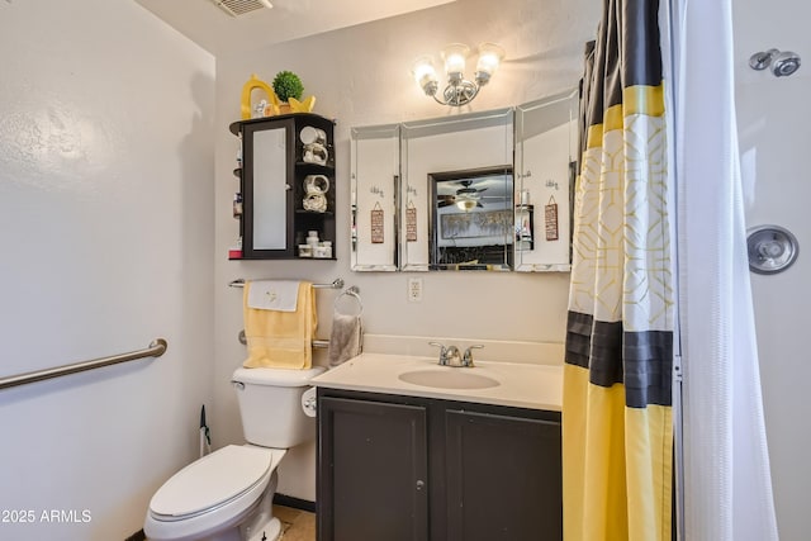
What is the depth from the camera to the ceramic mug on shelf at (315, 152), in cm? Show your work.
Edge pixels: (302, 154), (329, 154)
Physical size parallel to the image plane ≈ 12.6 cm
Apparent size = 329 − 302 = 27 px
Focal length ≈ 350 px
Depth = focal length × physical size / apparent size = 350 × 12.6 / 27 = 163.3 cm
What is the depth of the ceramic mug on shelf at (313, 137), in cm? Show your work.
Edge pixels: (299, 136), (327, 136)
Physical size parallel to the image plane ≈ 13.0 cm
Apparent size = 327 − 299 = 28 px
Depth = focal length × physical size / apparent size = 350 × 13.0 / 28 = 162.5 cm
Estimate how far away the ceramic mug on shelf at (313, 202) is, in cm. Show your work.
Edge pixels: (302, 203), (327, 203)
Physical size parallel to the image plane ≈ 12.2 cm
Apparent size = 327 − 302 = 25 px
Depth = focal length × physical size / apparent size = 350 × 12.2 / 25 = 170.8 cm
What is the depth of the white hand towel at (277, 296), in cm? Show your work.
Edge pixels: (248, 292), (298, 296)
Physical size parallel to the image plane ≈ 24.7 cm
Apparent size = √((298 − 248)² + (296 − 292)²) = 50 px
Depth = focal length × physical size / apparent size = 350 × 24.7 / 50 = 172.9 cm
